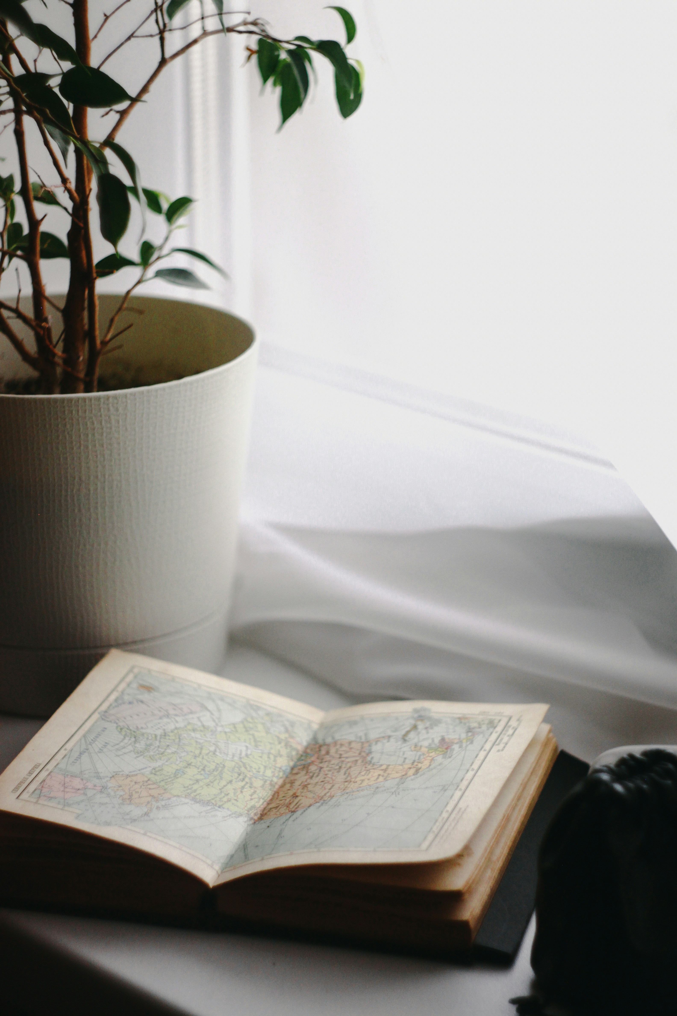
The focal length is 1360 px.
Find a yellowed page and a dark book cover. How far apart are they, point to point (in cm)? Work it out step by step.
Yellowed page: pixel (388, 786), depth ~ 71.8 cm
Dark book cover: pixel (524, 870), depth ~ 71.6 cm
Difference across the image ~ 8.4 cm
Depth difference = 71.8 - 71.6 = 0.2 cm
Distance = sqrt(difference across the image**2 + depth difference**2) = sqrt(8.4**2 + 0.2**2) = 8.4 cm
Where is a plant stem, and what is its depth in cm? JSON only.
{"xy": [34, 260], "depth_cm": 78.1}
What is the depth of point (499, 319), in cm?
86.8
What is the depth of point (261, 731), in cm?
79.2
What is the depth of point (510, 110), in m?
0.806
